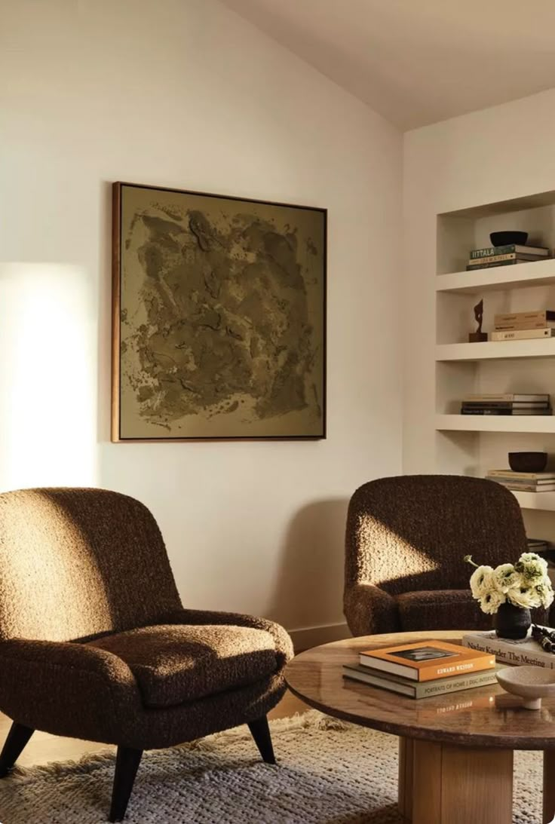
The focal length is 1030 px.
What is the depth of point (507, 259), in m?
4.566
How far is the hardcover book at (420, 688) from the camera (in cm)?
253.3
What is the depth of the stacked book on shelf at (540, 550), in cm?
450.4
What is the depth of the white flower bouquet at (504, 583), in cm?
274.0
